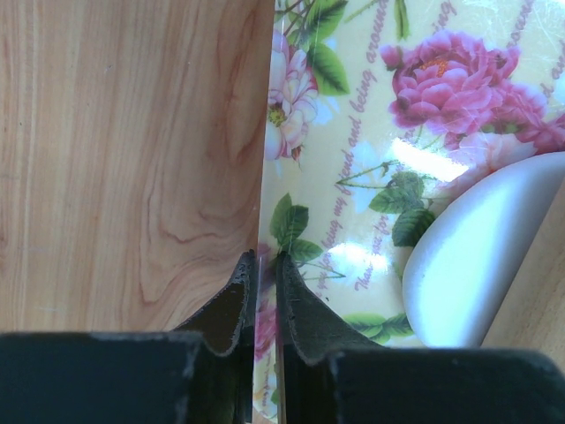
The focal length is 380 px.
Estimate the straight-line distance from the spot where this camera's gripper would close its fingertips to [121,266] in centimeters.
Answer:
6.6

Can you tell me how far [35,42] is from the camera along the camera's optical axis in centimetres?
12.0

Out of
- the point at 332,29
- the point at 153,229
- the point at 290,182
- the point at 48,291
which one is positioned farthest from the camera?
the point at 48,291

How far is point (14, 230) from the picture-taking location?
0.520 feet

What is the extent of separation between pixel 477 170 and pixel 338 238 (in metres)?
0.05

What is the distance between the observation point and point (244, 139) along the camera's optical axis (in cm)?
13.1

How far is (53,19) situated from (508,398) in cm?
14.5

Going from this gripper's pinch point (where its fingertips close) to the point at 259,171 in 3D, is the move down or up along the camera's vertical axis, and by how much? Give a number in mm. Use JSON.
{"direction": "up", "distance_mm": 33}

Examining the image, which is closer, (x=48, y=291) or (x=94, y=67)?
(x=94, y=67)

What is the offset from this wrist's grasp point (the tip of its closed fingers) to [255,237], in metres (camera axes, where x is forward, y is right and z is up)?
(0.001, -0.005, 0.009)

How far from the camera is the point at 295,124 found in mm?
121

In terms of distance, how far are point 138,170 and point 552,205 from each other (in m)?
0.14

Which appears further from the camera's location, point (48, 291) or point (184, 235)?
point (48, 291)

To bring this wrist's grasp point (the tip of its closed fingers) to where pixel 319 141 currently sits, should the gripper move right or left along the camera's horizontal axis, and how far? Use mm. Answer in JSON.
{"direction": "right", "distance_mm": 18}

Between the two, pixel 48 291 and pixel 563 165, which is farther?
pixel 48 291

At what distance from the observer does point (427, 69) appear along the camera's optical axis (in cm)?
11.1

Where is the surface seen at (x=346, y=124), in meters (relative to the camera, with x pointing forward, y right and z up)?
(0.121, 0.020, 0.027)

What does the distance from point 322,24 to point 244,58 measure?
0.085 feet

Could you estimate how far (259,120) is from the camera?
0.418 feet

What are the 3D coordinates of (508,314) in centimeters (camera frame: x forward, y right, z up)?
(12.6, 7.4, -3.4)

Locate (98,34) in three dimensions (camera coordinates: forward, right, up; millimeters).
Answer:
(118, -58, 56)

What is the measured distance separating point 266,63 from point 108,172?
72 millimetres

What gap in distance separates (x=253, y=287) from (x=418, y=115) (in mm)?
72

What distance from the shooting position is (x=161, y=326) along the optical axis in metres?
0.18

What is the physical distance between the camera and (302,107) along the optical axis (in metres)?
0.12

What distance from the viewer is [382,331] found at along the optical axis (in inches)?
6.39

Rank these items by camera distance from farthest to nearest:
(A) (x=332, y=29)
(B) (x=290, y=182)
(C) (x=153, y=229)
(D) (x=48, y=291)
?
1. (D) (x=48, y=291)
2. (C) (x=153, y=229)
3. (B) (x=290, y=182)
4. (A) (x=332, y=29)
